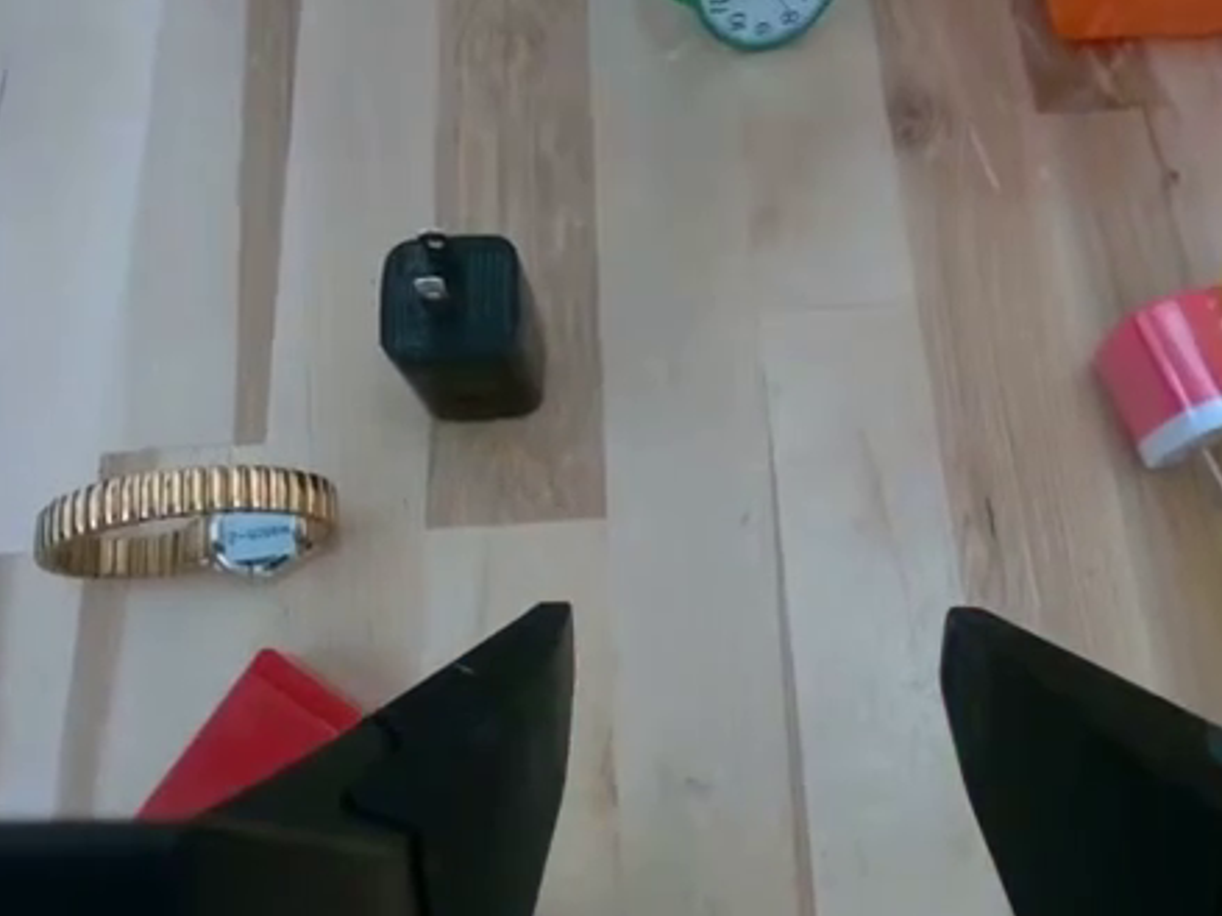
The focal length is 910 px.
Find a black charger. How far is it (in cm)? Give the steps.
Position in the image: (457, 327)
Edges: (462, 235), (462, 421)
Apparent size = 421 - 235 = 186 px
Real size: about 4.6 cm
Depth = focal length * real size / apparent size = 910 * 4.6 / 186 = 22.5 cm
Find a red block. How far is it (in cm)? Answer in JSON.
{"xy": [260, 736], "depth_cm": 20.1}
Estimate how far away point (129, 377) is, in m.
0.245
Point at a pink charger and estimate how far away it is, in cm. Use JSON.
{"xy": [1189, 377], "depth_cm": 21.1}
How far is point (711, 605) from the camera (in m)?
0.225
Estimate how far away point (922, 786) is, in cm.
21.2
